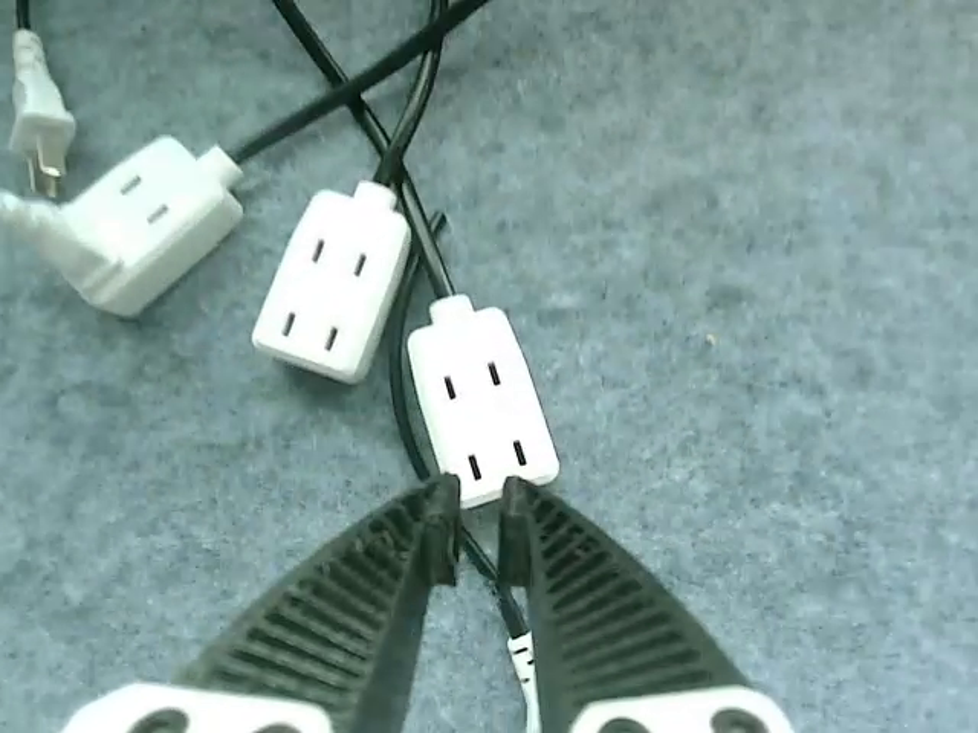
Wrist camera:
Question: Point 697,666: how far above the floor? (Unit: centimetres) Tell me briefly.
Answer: It's 10.6 centimeters up.

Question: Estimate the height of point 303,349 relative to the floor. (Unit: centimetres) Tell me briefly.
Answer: It's 2.0 centimeters up.

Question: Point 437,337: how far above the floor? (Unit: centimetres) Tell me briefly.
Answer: It's 1.9 centimeters up.

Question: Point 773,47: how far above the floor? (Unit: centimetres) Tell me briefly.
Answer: Its height is 0.0 centimeters.

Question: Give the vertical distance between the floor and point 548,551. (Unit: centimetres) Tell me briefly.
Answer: Its height is 8.5 centimeters.

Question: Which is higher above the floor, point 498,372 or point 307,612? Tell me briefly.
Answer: It's point 307,612.

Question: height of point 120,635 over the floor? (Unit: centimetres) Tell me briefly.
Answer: Its height is 0.0 centimeters.

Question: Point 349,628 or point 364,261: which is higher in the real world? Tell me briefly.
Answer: It's point 349,628.

